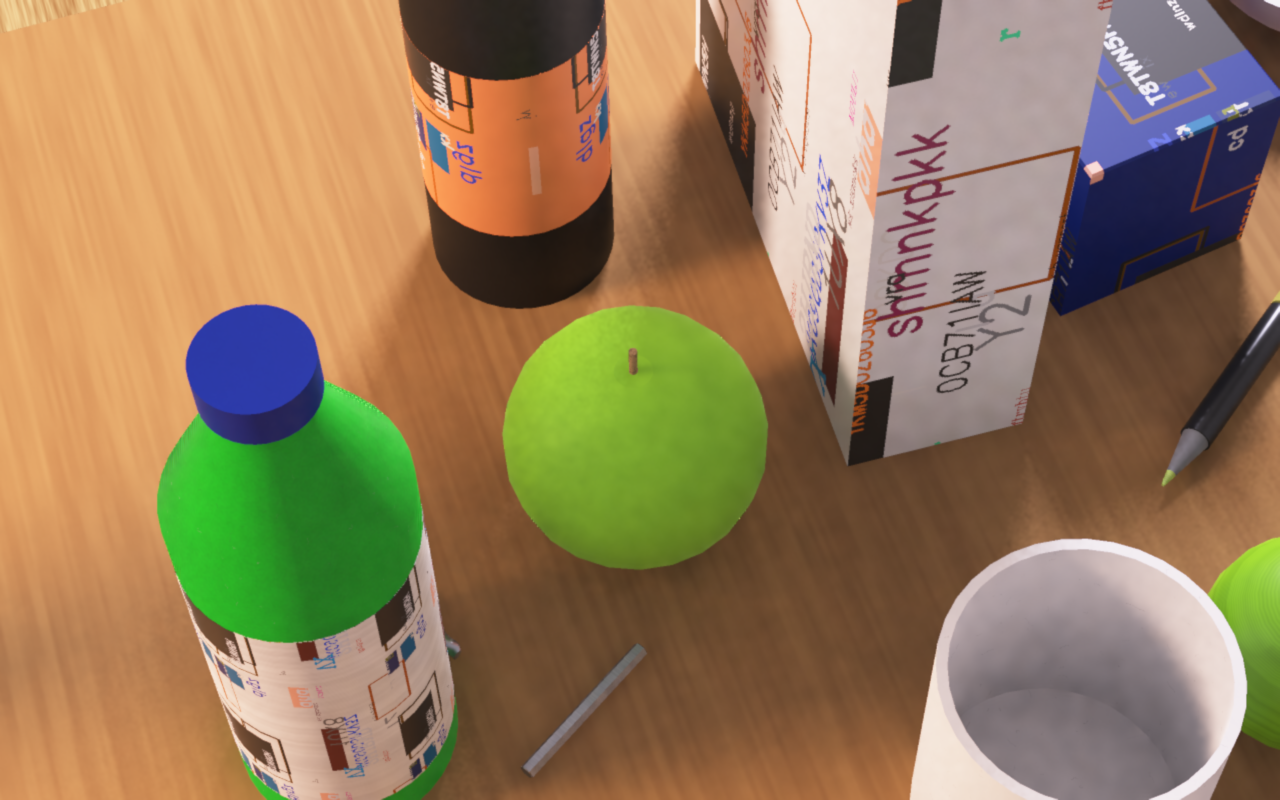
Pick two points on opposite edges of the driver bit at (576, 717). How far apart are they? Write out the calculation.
Physical size: about 5.2 cm
Endpoints: (525, 773), (642, 646)
Apparent size = sqrt((642 - 525)^2 + (773 - 646)^2) = 173 px
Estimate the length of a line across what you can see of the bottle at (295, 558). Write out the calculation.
Physical size: about 6.3 cm
Endpoints: (178, 581), (426, 534)
Apparent size = sqrt((426 - 178)^2 + (581 - 534)^2) = 252 px
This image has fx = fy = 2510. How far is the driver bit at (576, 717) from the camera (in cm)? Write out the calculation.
Distance = focal length * physical size / apparent size = 2510 * 5.2 / 173 = 75.4 cm
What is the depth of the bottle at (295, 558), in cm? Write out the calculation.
Distance = focal length * physical size / apparent size = 2510 * 6.3 / 252 = 62.8 cm
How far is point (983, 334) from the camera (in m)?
0.736
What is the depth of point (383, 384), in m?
0.800
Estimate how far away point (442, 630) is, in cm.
68.9
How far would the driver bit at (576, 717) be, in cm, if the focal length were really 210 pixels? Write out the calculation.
Distance = focal length * physical size / apparent size = 210 * 5.2 / 173 = 6.3 cm
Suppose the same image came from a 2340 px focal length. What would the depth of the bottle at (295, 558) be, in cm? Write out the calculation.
Distance = focal length * physical size / apparent size = 2340 * 6.3 / 252 = 58.5 cm
